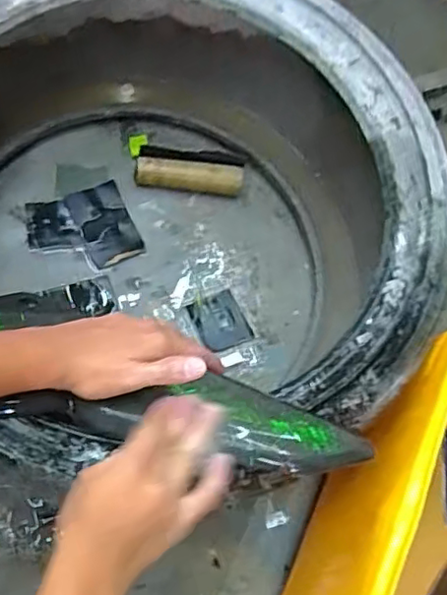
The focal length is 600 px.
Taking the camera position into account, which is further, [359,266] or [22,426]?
[359,266]

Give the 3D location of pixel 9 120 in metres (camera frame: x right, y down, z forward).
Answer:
(-0.303, -0.241, 0.836)

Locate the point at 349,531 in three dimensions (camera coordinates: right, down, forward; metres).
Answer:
(0.114, 0.225, 0.575)

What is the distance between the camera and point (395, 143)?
65.6cm

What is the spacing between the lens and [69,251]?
2.535 ft

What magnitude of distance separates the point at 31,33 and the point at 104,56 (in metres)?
0.107

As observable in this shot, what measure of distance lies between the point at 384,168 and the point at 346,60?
0.121 meters

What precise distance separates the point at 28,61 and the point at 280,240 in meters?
0.395

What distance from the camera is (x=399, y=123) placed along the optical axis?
0.661 m

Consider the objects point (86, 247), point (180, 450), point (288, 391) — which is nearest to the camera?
point (180, 450)

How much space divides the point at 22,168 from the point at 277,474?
1.787 ft

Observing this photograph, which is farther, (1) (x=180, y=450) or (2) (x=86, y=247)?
(2) (x=86, y=247)

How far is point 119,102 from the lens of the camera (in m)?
0.847

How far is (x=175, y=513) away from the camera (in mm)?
411

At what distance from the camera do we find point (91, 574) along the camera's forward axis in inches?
14.30

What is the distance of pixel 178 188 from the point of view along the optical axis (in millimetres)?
832

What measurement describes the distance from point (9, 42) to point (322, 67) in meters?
0.367

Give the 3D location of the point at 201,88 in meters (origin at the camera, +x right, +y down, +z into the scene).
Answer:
(-0.041, -0.278, 0.875)

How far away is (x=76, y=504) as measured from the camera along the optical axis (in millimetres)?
387

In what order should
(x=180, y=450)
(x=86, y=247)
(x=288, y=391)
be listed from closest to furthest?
1. (x=180, y=450)
2. (x=288, y=391)
3. (x=86, y=247)

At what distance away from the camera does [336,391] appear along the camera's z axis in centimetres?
53.3

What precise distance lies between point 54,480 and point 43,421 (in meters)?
0.050
